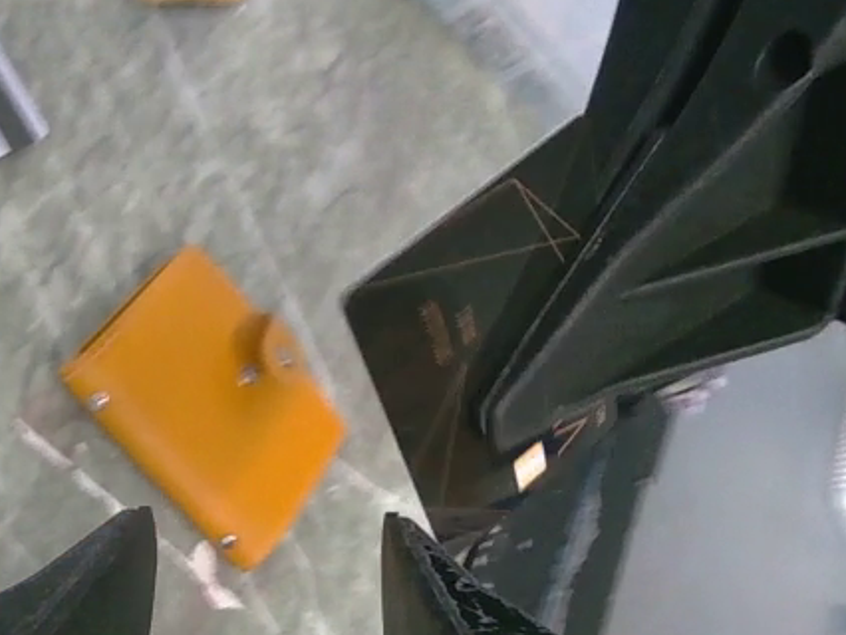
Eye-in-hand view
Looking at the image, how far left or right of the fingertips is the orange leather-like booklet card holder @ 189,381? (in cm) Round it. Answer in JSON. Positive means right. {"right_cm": -4}
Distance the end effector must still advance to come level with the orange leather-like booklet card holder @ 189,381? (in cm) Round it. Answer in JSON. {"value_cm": 13}
